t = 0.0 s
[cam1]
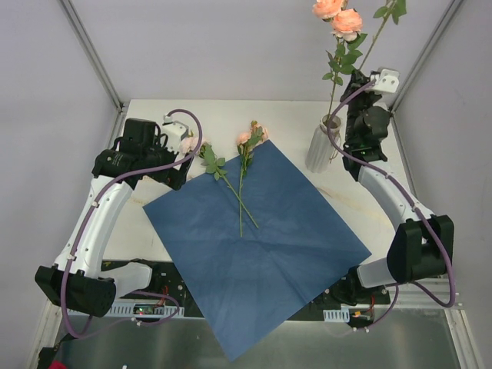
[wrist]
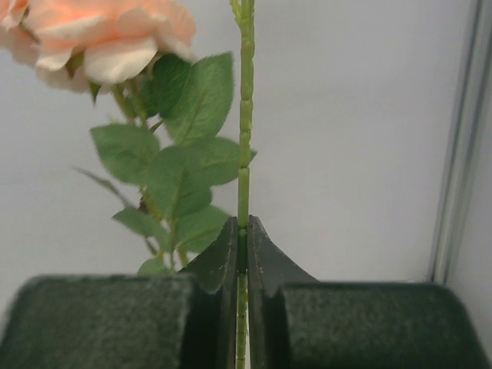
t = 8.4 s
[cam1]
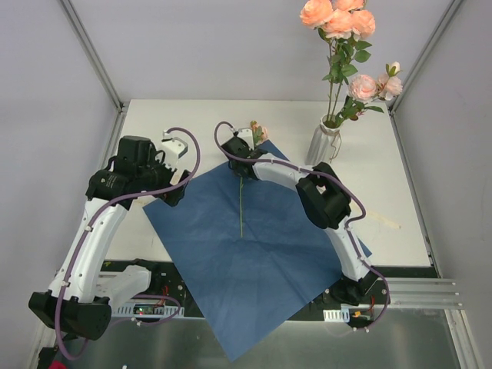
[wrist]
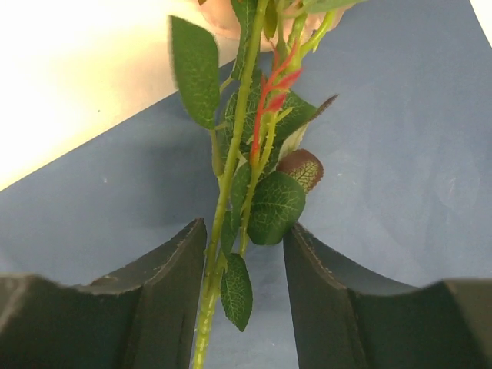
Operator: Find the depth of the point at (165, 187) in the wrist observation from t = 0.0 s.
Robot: 15 cm.
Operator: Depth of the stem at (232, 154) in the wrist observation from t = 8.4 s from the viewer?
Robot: Around 12 cm.
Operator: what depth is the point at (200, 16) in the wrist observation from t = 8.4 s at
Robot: Maybe 14 cm.
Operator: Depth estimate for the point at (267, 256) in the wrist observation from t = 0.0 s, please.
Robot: 9 cm or so.
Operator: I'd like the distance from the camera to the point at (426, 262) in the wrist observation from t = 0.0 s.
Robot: Somewhere near 56 cm.
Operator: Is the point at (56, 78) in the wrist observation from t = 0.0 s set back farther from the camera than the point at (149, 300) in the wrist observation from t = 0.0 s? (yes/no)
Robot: yes
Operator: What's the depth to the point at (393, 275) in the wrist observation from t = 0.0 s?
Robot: Roughly 56 cm.
